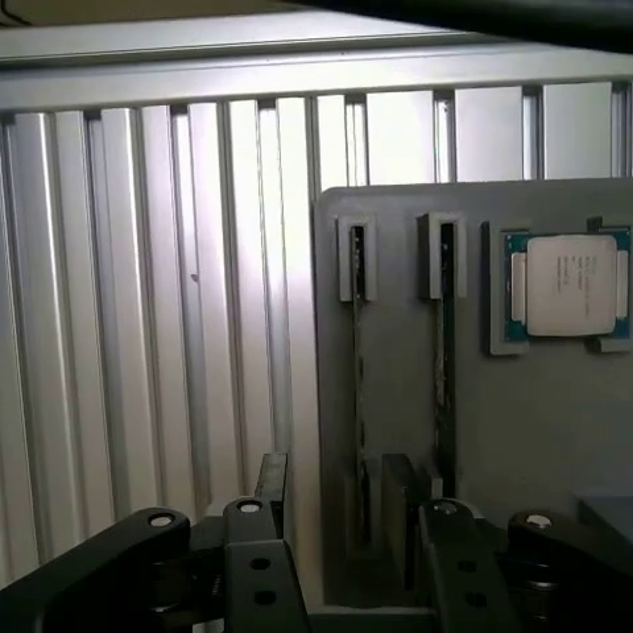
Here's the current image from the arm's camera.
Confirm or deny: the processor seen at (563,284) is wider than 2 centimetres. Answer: Yes.
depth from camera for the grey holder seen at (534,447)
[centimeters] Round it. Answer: 24 centimetres.
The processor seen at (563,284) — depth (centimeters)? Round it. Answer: 22 centimetres.
